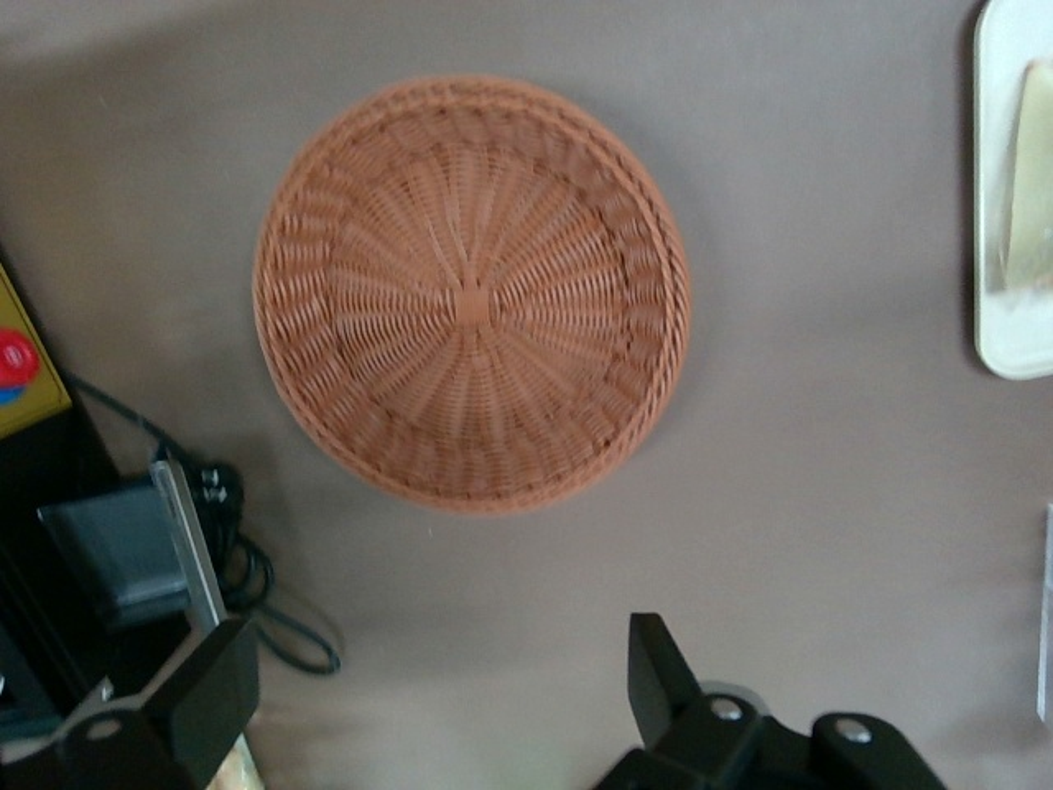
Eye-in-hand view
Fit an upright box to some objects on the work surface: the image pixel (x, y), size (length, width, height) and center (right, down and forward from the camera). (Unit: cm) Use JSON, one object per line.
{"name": "round wicker basket", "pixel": [471, 293], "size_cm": [28.5, 28.1, 5.8], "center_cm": [-3.7, -6.0, 45.2]}

